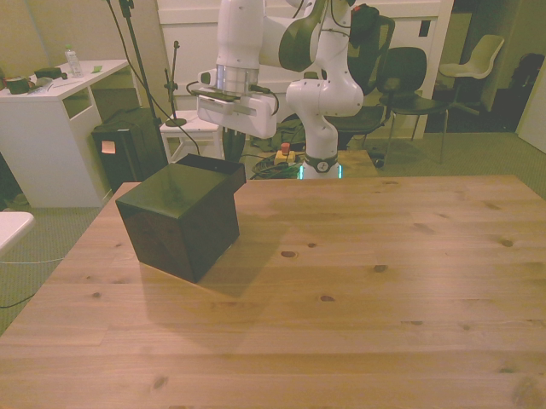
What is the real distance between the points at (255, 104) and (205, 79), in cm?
13.0
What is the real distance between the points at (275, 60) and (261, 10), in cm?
9.9
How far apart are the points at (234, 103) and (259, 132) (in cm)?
8.6
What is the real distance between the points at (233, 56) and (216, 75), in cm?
5.5
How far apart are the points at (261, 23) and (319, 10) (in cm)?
15.6
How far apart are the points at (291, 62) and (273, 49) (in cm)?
4.4
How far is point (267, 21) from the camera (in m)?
0.669
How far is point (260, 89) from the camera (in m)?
0.648
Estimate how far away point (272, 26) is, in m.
0.661
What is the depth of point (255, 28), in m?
0.611
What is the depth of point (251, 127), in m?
0.671
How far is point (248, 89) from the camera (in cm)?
65.4
